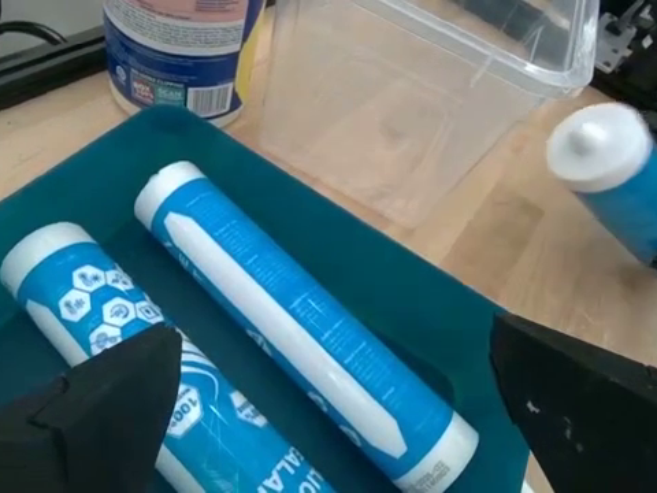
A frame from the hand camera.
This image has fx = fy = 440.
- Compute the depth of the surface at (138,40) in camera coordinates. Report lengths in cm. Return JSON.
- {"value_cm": 26.8}
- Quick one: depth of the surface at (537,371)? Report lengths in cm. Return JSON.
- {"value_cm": 9.0}
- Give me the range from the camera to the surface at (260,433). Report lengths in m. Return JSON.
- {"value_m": 0.195}
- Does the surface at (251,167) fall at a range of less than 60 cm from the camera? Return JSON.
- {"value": true}
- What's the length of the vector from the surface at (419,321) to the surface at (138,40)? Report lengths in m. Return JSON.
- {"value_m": 0.244}
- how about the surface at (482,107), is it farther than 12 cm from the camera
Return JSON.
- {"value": true}
